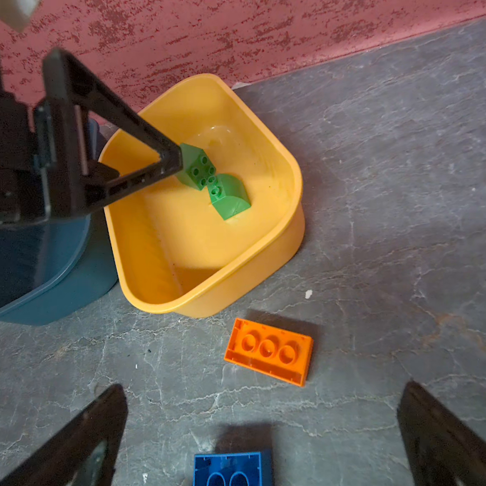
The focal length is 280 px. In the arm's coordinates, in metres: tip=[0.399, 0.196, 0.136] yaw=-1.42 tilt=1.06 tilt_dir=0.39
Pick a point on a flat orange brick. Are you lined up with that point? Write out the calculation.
Flat orange brick: pixel (268, 351)
Spot straight below the gripper: (325, 412)
Gap right in the picture ≈ -0.036 m
Gap up in the picture ≈ 0.039 m
Picture right, in the arm's axes = (cos(yaw), sin(yaw)) = (cos(-1.42), sin(-1.42)) = (0.150, -0.989)
Picture up, in the arm's axes = (-sin(yaw), cos(yaw)) = (0.989, 0.150)
Move = gap right * picture right + gap up * picture up = -0.036 * (0.150, -0.989) + 0.039 * (0.989, 0.150) = (0.033, 0.041) m
Target = tip + move = (0.399, 0.196) + (0.033, 0.041) = (0.432, 0.237) m
Length of the move = sqrt(0.033^2 + 0.041^2) = 0.053 m
Lined up (within 0.02 m)? 0.053 >= 0.02, so no
